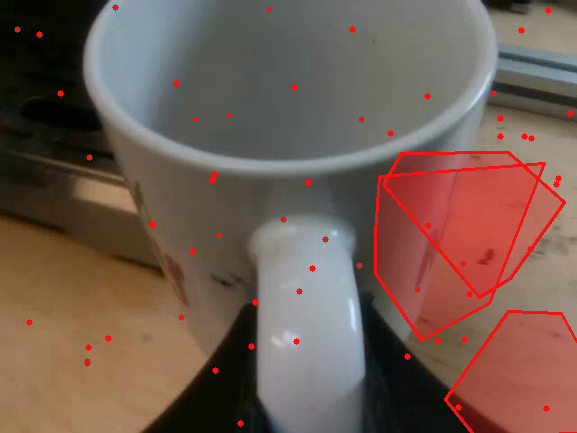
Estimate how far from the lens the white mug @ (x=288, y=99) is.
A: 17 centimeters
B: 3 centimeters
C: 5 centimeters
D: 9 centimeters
A
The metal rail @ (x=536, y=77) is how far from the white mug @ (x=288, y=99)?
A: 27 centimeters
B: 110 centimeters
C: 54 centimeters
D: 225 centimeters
A
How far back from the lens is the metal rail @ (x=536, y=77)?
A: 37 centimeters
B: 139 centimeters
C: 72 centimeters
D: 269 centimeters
A
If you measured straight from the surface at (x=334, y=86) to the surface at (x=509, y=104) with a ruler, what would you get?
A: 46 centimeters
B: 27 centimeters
B
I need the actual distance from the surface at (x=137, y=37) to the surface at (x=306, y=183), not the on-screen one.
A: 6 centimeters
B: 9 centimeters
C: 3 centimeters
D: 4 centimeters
A
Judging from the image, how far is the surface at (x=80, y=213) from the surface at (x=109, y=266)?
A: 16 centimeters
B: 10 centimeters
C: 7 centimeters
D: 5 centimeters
D
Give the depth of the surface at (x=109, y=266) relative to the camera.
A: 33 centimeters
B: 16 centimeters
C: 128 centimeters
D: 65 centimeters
A
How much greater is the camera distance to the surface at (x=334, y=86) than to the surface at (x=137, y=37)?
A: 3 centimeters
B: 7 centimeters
A
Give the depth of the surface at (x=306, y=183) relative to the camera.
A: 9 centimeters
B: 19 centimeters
A
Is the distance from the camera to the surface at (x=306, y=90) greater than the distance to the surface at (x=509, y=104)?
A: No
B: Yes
A
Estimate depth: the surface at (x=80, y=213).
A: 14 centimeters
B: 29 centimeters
B
